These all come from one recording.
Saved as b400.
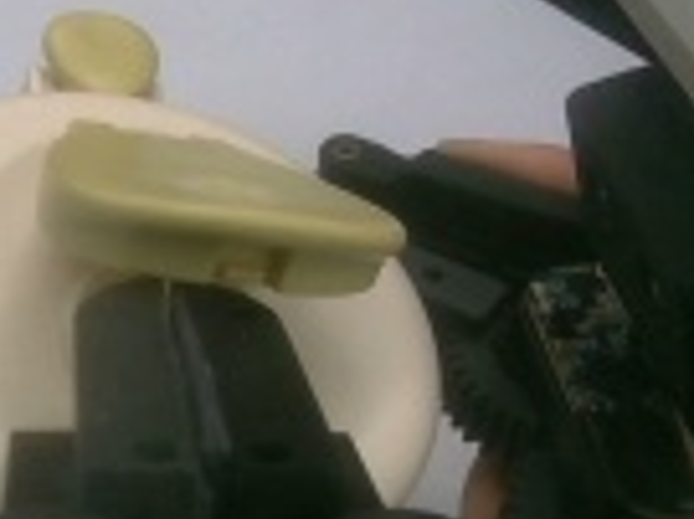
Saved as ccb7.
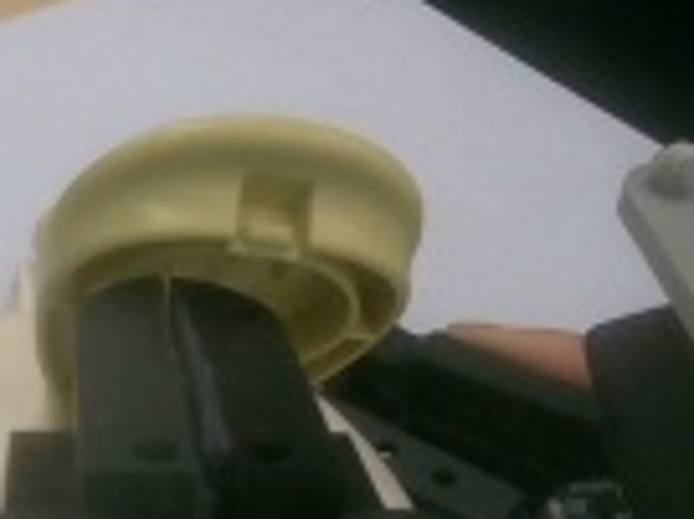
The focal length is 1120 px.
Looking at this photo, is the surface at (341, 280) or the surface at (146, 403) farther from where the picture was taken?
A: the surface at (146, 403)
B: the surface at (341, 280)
B: the surface at (341, 280)
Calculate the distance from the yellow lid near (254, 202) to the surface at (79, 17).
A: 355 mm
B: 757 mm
A: 355 mm
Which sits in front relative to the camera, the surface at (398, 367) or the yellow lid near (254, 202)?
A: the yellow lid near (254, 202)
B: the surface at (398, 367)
A: the yellow lid near (254, 202)
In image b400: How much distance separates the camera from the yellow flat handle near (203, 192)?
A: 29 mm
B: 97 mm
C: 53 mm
B: 97 mm
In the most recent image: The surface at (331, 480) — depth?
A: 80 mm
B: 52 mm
A: 80 mm
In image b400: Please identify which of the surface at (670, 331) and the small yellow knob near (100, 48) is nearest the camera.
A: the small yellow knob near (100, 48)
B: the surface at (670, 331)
B: the surface at (670, 331)
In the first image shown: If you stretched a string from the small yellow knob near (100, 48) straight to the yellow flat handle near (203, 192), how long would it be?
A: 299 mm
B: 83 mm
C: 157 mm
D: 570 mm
B: 83 mm
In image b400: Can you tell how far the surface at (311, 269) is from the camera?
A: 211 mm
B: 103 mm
B: 103 mm
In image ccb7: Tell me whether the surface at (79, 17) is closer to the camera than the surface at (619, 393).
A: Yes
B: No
B: No
